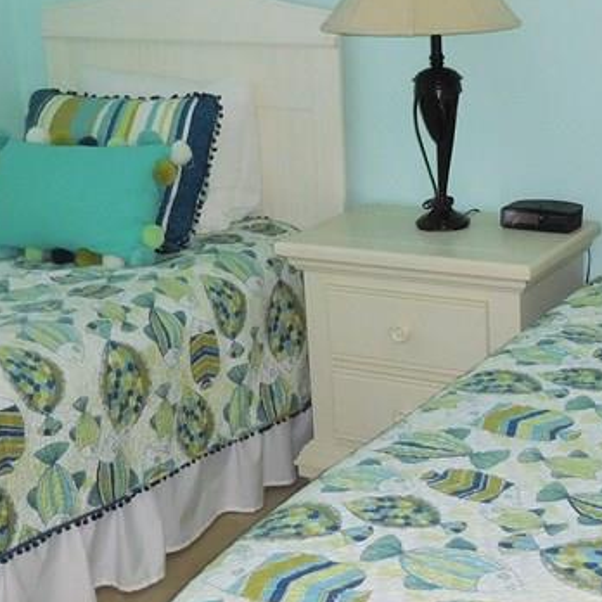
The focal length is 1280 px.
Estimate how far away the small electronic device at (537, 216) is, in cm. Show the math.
Edge pixels: (499, 213), (584, 218)
Actual span ≈ 20.7 cm
Span in pixels = √((584 - 499)² + (218 - 213)²) = 85 px
Distance from the camera = focal length · actual span / span in pixels = 1280 · 20.7 / 85 = 311.7 cm
